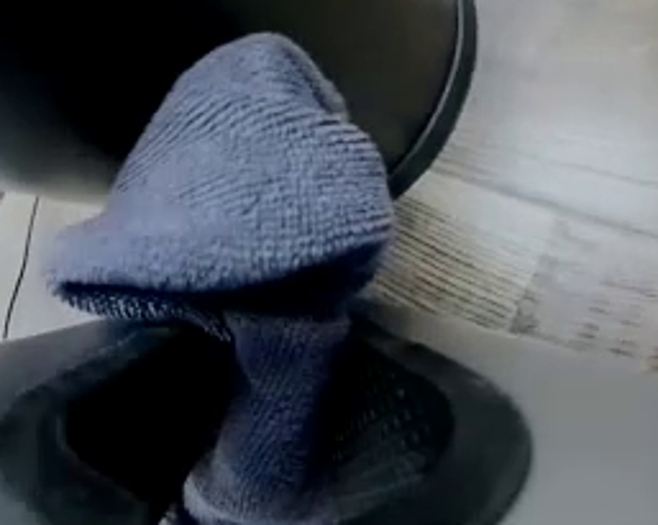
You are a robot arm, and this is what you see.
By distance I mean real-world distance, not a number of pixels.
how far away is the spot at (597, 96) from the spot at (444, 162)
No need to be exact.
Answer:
~73 mm.
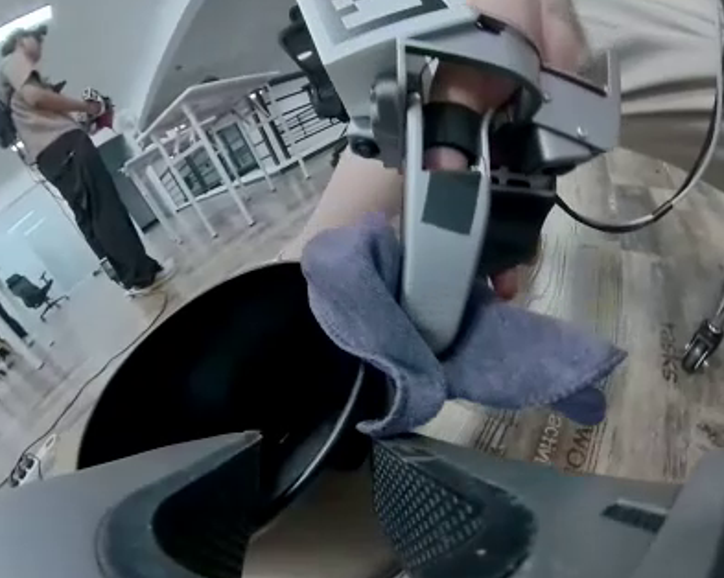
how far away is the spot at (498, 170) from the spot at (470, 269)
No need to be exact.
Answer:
~85 mm.
